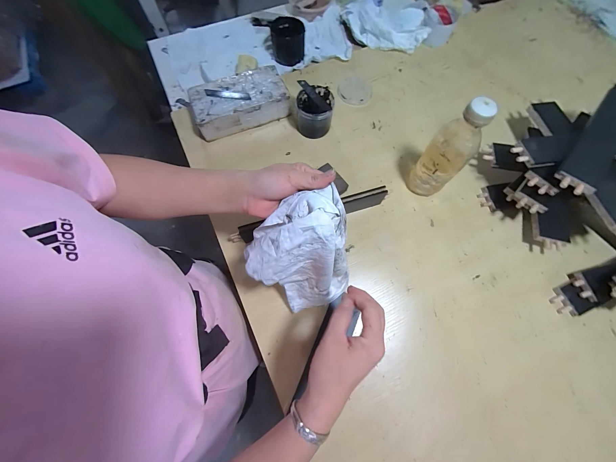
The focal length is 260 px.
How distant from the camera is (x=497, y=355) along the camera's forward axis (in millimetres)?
456

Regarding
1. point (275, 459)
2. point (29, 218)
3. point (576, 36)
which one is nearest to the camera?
point (29, 218)

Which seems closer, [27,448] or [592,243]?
[27,448]

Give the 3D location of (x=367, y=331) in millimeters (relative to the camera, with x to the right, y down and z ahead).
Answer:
(63, 108, 280)

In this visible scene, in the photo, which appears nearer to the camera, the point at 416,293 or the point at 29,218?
the point at 29,218

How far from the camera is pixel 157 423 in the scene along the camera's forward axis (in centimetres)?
20.7

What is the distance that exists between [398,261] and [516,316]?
22.8 cm

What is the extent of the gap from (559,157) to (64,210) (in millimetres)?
687

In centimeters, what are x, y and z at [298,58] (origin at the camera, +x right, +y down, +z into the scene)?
(-2.4, -44.4, 67.5)

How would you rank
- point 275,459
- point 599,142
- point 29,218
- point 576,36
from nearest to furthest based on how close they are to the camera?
point 29,218, point 275,459, point 599,142, point 576,36

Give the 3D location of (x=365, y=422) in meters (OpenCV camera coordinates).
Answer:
(0.091, 0.308, 0.420)

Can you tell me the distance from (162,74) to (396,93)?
59.9 centimetres

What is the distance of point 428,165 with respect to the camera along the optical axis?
1.550 ft

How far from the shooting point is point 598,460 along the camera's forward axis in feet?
1.339

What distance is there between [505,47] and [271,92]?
65.9 cm

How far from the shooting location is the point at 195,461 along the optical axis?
14.02 inches

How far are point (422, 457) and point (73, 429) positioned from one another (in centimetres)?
46.6

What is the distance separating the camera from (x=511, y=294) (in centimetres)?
49.2

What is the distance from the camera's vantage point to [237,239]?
508mm

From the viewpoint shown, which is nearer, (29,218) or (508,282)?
(29,218)

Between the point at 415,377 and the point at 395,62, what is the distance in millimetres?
727

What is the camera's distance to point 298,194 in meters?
0.324

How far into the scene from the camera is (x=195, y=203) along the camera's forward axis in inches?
13.29
